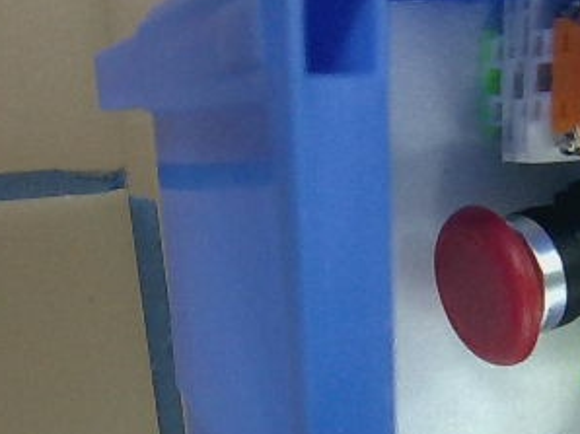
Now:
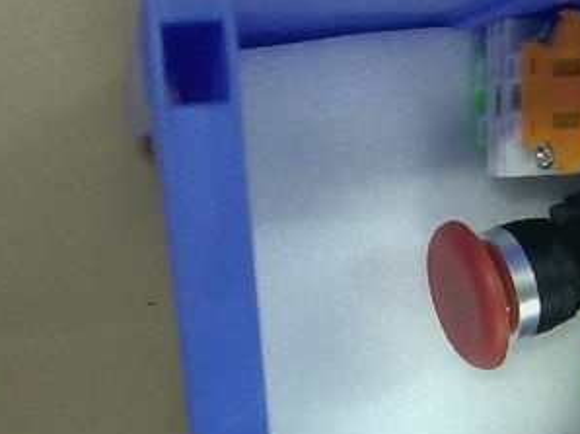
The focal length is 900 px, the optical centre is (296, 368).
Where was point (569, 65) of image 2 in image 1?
moved
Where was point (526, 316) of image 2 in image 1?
moved
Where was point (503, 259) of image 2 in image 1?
moved
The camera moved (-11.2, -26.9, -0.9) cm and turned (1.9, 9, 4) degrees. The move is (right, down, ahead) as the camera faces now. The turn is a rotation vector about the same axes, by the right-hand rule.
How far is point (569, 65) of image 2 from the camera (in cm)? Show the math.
In image 1: it moved, so can't triangulate
Depth by eye ~ 21.0 cm
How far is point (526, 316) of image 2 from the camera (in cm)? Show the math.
In image 1: it moved, so can't triangulate
Depth by eye ~ 21.9 cm
